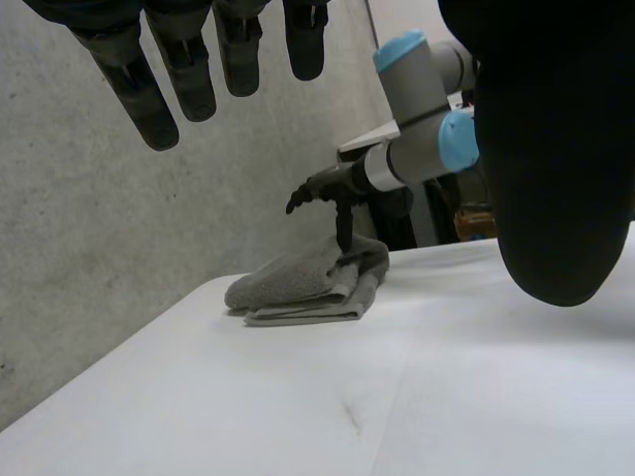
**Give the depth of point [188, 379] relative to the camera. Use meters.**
Around 0.530 meters.

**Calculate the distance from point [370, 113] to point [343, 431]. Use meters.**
Best guess: 2.111 meters.

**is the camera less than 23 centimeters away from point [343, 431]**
no

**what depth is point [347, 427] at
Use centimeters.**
36.4 centimeters or so.

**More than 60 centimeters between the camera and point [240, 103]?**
yes

